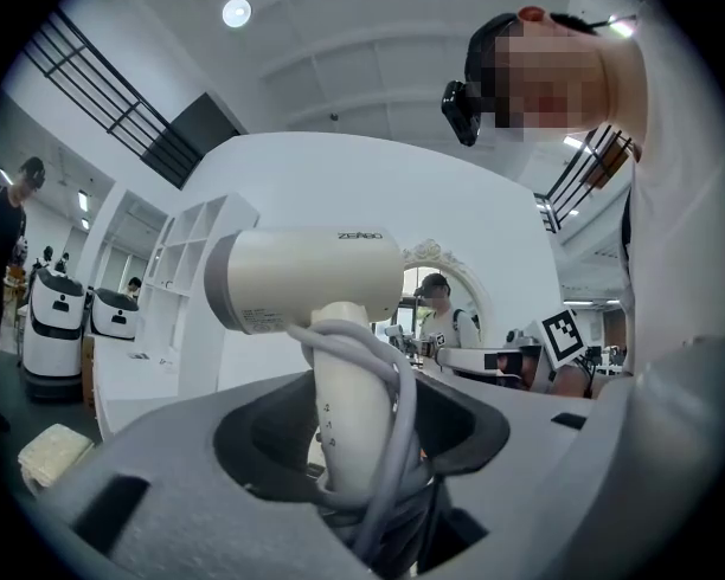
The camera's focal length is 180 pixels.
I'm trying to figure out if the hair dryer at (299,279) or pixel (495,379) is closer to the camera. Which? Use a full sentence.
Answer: The nearer to the camera, of the hair dryer at (299,279) and pixel (495,379), is the hair dryer at (299,279).
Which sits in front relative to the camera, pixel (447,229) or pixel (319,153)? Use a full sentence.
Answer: The nearer to the camera, of pixel (447,229) and pixel (319,153), is pixel (447,229).
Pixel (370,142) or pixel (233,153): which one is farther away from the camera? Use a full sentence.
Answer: Between pixel (370,142) and pixel (233,153), the object deeper in the scene is pixel (233,153).
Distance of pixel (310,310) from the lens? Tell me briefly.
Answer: Pixel (310,310) sits 101 millimeters from the camera.
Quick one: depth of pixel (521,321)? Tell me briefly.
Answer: The camera depth at pixel (521,321) is 584 millimeters.
